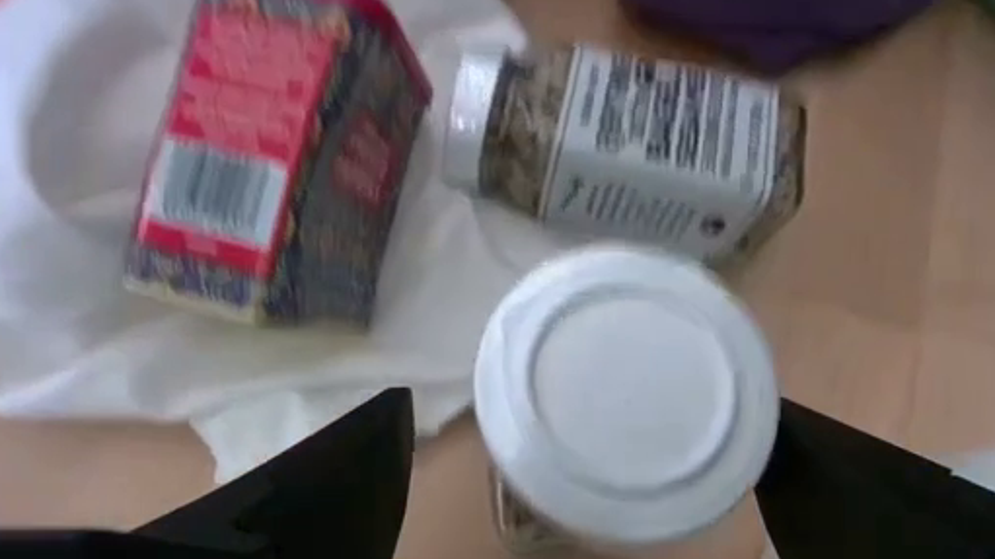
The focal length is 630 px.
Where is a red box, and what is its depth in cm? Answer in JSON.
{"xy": [275, 139], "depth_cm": 13.8}
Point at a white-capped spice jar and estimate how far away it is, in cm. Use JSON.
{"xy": [627, 392], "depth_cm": 9.0}
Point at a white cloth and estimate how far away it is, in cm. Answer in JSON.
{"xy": [53, 246], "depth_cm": 15.0}
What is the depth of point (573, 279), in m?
0.092
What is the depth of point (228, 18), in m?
0.141
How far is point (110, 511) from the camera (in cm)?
18.4
